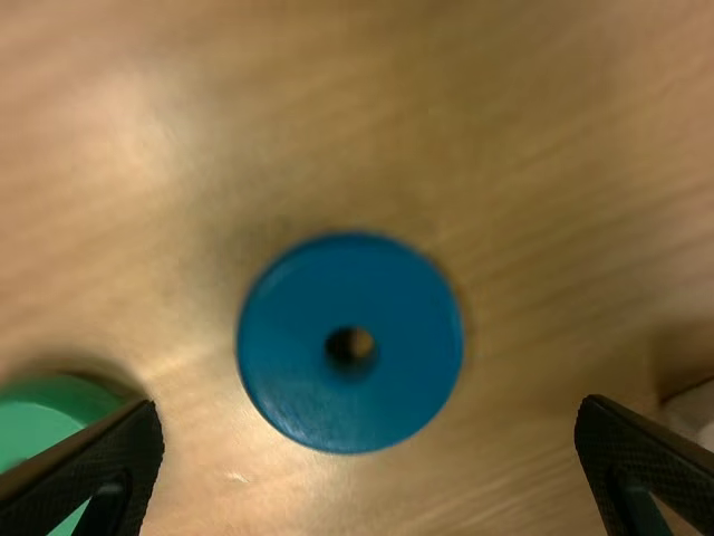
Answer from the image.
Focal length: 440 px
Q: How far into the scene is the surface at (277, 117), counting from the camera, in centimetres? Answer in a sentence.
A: Along the camera's viewing axis, the surface at (277, 117) is 13 centimetres out.
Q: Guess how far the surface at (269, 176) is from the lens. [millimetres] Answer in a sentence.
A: The z-distance from the camera to the surface at (269, 176) is 132 millimetres.
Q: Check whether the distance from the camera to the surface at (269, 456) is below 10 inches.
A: Yes.
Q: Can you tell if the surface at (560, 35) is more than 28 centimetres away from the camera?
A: No.
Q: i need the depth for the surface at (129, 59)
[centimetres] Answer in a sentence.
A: From the lens, the surface at (129, 59) is about 12 centimetres away.
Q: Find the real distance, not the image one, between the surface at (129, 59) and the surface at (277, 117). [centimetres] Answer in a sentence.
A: Going straight from the surface at (129, 59) to the surface at (277, 117) covers 4 centimetres.
